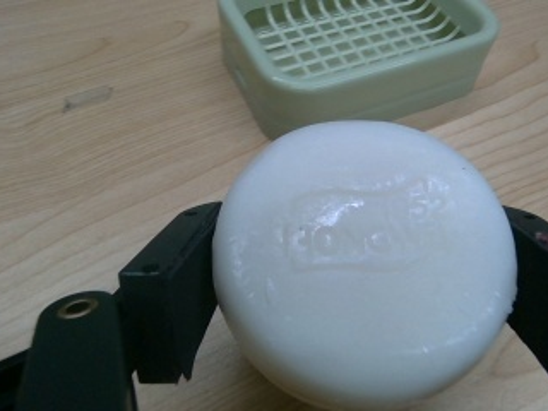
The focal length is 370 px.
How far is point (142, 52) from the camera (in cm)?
19.3
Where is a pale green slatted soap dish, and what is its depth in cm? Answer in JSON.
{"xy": [331, 59], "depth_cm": 18.4}
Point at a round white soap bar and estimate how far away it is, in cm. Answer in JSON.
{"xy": [365, 254], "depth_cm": 7.3}
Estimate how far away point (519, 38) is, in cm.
22.7
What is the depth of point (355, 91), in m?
0.151
